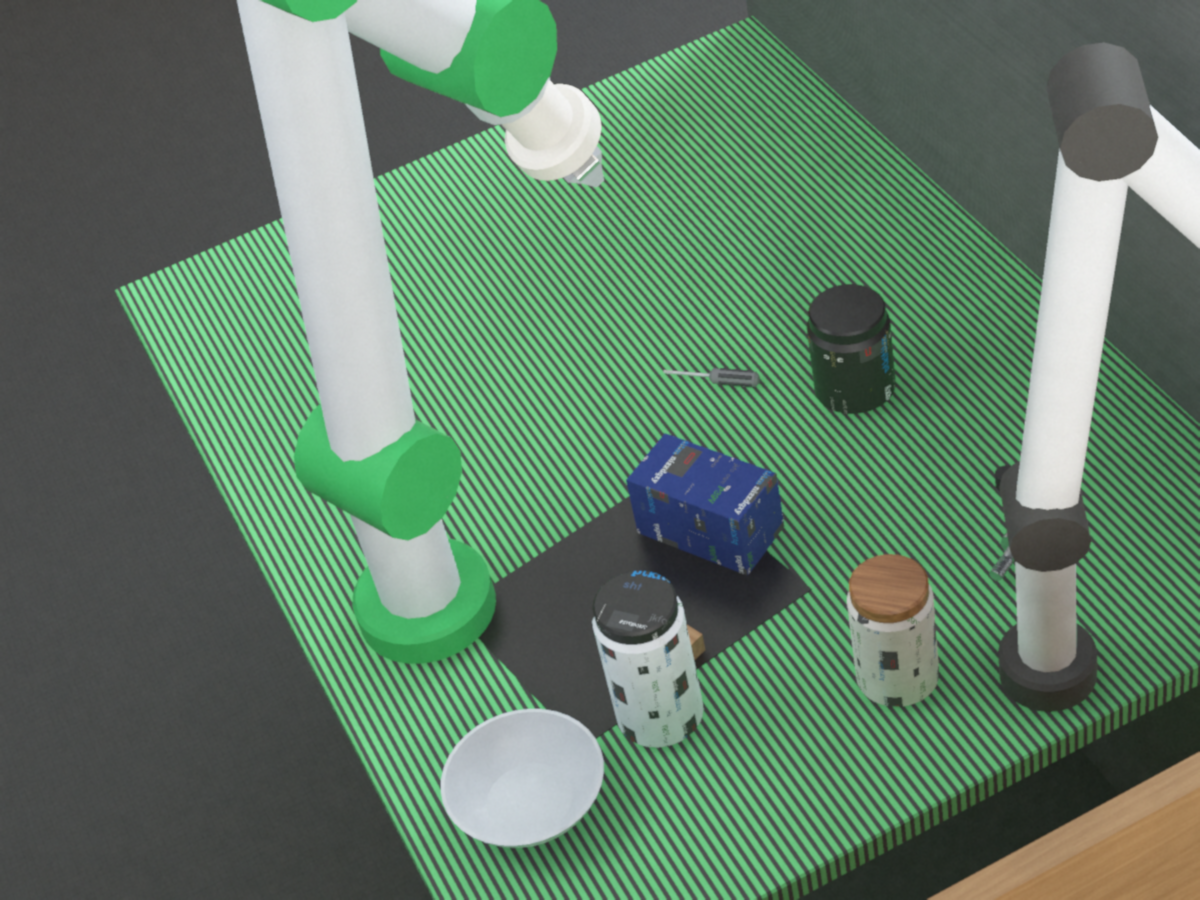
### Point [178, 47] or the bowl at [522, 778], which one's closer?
The bowl at [522, 778]

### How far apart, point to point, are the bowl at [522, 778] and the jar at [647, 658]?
0.17 m

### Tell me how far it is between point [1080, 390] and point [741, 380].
0.59 m

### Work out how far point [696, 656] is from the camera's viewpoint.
1.81 m

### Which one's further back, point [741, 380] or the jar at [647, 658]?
Point [741, 380]

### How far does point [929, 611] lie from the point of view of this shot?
1.68 m

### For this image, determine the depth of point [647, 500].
1.88 m

